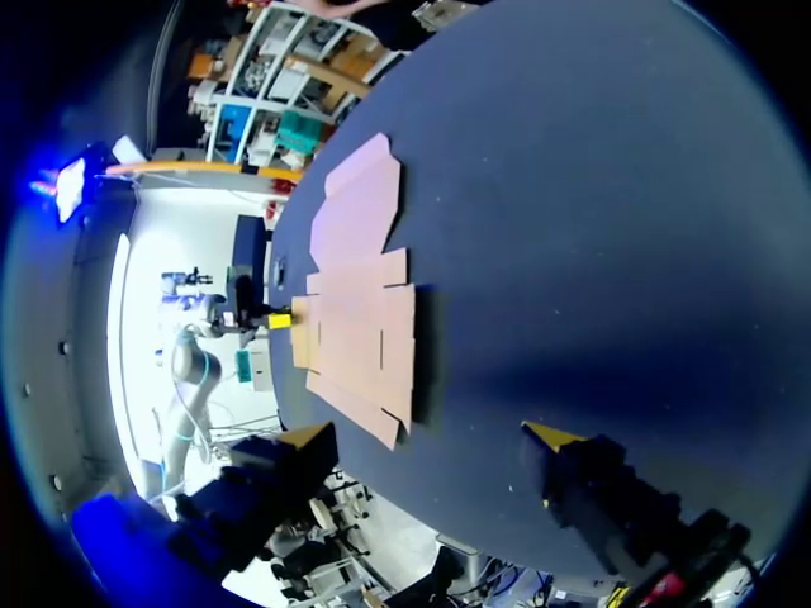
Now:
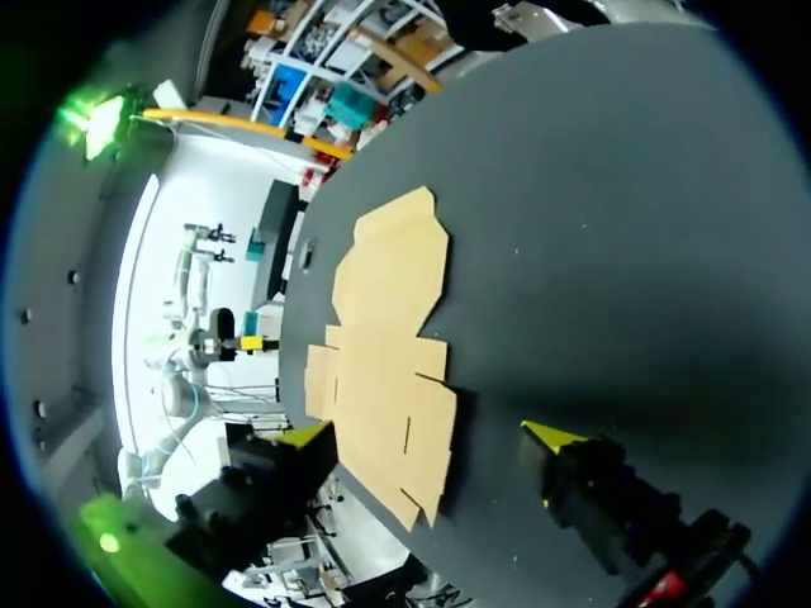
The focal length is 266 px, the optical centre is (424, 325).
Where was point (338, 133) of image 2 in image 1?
[292, 161]
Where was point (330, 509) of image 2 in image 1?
[358, 528]
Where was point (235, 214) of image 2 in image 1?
[207, 257]
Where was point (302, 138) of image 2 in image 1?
[258, 169]
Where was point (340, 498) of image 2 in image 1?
[365, 514]
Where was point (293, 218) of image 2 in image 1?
[263, 250]
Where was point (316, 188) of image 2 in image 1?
[279, 214]
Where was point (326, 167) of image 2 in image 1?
[287, 197]
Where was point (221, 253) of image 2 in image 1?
[200, 296]
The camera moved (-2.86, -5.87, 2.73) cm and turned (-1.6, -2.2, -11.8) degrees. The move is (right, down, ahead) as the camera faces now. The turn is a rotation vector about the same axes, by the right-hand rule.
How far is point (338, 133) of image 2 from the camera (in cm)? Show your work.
In image 1: (292, 161)
Lens distortion: too large to triangulate
Depth ≈ 250.1 cm
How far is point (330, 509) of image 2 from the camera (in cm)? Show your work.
In image 1: (358, 528)
Lens distortion: too large to triangulate
Depth ≈ 216.6 cm
